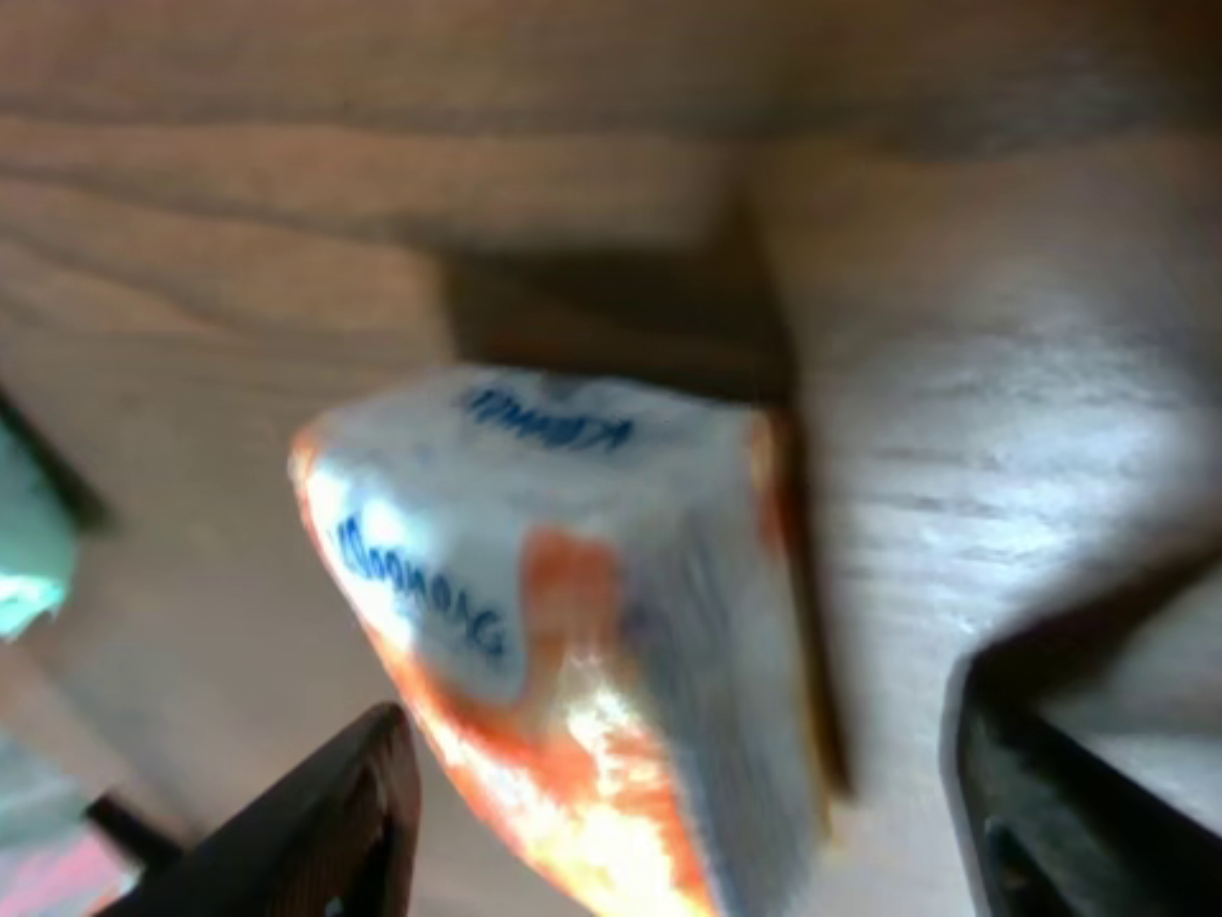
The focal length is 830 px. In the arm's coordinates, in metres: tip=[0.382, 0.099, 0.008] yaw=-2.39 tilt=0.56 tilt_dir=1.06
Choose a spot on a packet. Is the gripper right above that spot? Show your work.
Packet: pixel (543, 513)
Going straight down, the gripper lands at: (660, 758)
Offset right in the picture ≈ -0.009 m
Offset up in the picture ≈ 0.036 m
Picture right, in the arm's axes = (cos(yaw), sin(yaw)) = (cos(-2.39), sin(-2.39)) = (-0.731, -0.683)
Picture up, in the arm's axes = (-sin(yaw), cos(yaw)) = (0.683, -0.731)
Move = offset right × picture right + offset up × picture up = -0.009 × (-0.731, -0.683) + 0.036 × (0.683, -0.731) = (0.031, -0.020) m
New position = tip + move = (0.382, 0.099) + (0.031, -0.020) = (0.413, 0.079) m
Distance to move = √(0.031² + (-0.020)²) = 0.037 m
Lined up (within 0.02 m)? 0.037 ≥ 0.02, so no
